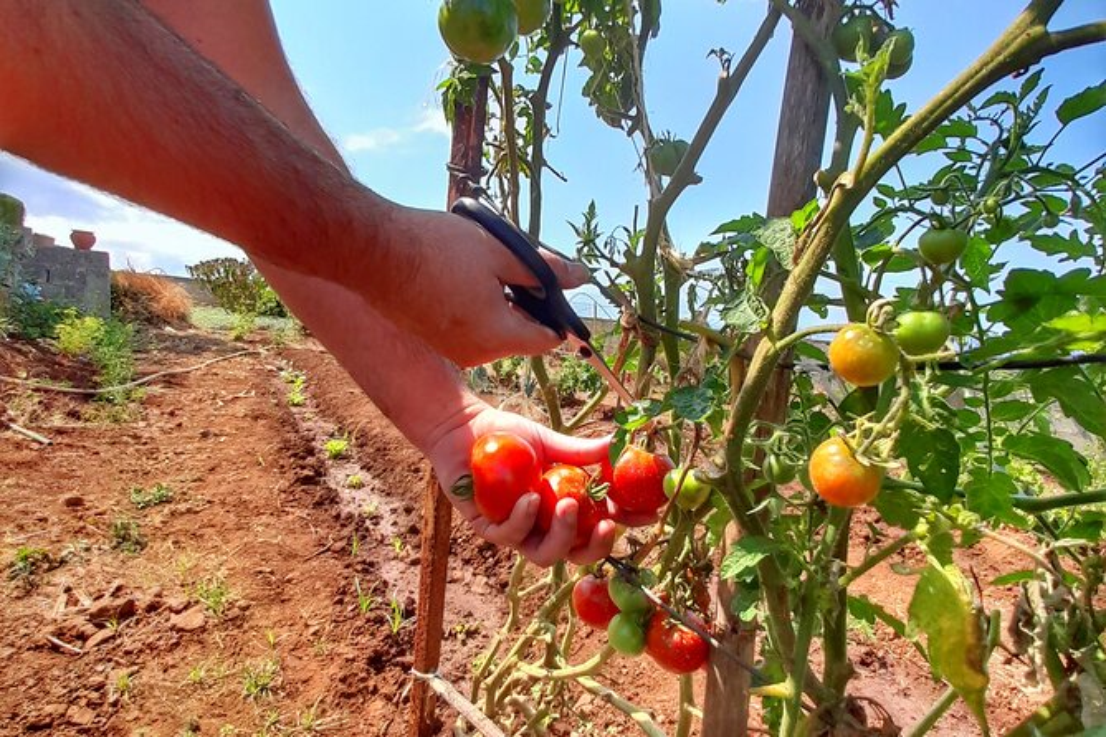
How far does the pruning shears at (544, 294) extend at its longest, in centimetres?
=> ~17.1 cm
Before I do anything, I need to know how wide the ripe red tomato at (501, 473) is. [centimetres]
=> ~6.0 cm
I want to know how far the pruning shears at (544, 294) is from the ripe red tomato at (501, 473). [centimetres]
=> ~12.2 cm
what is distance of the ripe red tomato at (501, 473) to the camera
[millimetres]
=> ~593 mm
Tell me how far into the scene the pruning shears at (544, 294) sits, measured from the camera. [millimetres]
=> ~581 mm
